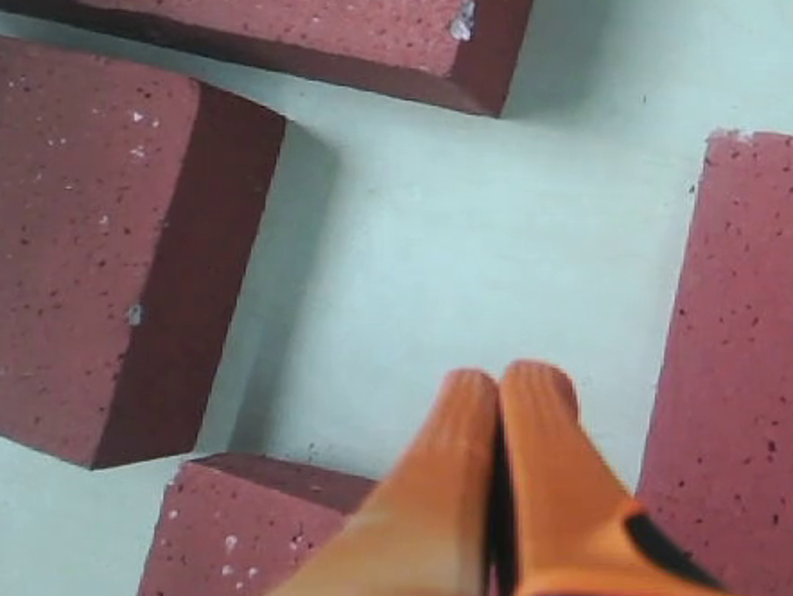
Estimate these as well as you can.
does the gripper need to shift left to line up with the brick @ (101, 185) Yes.
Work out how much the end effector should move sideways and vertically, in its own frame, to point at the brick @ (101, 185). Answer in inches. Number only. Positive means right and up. [-4.9, -0.8]
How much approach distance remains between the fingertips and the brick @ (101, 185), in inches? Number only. 6.3
